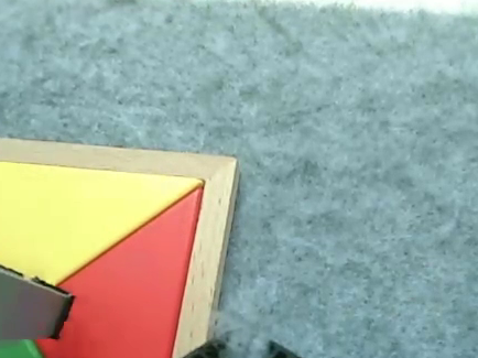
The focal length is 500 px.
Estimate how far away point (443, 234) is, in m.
0.165
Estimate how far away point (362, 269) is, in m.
0.162
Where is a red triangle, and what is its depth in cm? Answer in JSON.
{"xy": [116, 344], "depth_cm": 14.9}
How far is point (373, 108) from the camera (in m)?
0.182
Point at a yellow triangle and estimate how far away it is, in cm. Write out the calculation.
Pixel: (44, 218)
Edge pixels: (58, 283), (67, 167)
Span in pixels = sqrt((67 - 58)**2 + (283 - 167)**2) = 116 px
True span ~ 4.0 cm
Depth = focal length * true span / span in pixels = 500 * 4.0 / 116 = 17.2 cm
